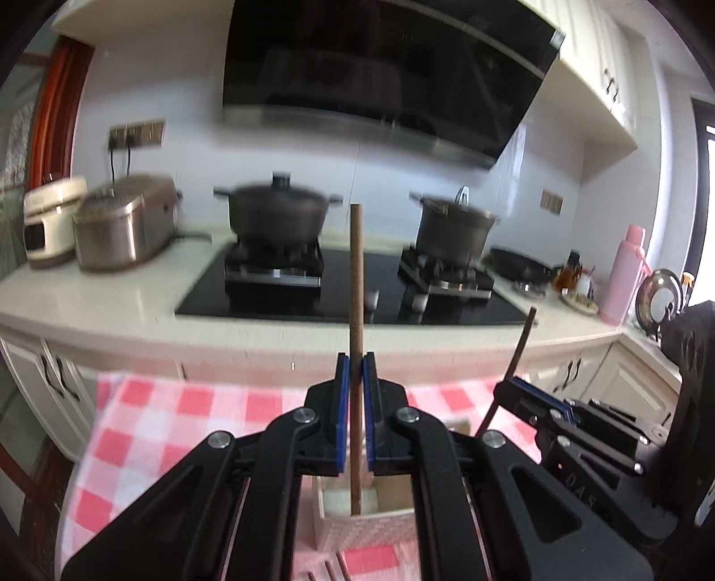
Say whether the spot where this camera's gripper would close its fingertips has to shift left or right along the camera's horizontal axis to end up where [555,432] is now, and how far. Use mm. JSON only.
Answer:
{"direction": "right", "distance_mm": 99}

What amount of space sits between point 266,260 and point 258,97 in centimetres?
46.7

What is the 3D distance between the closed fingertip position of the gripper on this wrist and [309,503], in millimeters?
251

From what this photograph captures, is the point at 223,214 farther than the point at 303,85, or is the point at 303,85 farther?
the point at 223,214

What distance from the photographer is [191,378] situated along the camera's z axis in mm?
385

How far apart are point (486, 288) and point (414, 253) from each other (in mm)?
222

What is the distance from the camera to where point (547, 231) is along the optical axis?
1.12 m

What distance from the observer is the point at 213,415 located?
34.2 centimetres

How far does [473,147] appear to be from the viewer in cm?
76.3

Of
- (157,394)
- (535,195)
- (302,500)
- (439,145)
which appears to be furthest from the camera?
(535,195)

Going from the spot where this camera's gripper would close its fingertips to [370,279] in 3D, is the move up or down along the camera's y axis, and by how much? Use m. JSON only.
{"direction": "up", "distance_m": 0.071}

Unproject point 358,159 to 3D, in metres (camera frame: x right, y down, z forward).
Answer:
(0.007, -0.441, 0.832)

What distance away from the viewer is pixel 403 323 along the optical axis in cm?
49.5

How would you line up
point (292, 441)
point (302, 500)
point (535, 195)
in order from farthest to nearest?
point (535, 195), point (302, 500), point (292, 441)

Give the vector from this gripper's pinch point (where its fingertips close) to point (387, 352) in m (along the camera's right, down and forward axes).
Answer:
(0.048, 0.054, 0.284)

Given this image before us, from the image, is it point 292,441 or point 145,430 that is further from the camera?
point 145,430

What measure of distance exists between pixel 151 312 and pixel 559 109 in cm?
170.0

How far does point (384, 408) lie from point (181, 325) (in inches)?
15.99

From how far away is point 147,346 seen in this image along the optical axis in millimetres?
323

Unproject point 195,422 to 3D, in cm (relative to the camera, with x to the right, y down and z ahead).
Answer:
(-23.4, 18.6, 32.0)

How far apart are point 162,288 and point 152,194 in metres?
0.25

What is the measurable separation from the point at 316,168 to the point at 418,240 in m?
0.41

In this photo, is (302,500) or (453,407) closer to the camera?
(302,500)

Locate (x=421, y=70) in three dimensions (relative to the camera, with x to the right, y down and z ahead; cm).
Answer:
(17.4, -60.2, 54.6)

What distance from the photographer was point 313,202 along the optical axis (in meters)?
0.54

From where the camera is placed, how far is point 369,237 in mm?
945

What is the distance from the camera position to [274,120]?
0.65 m
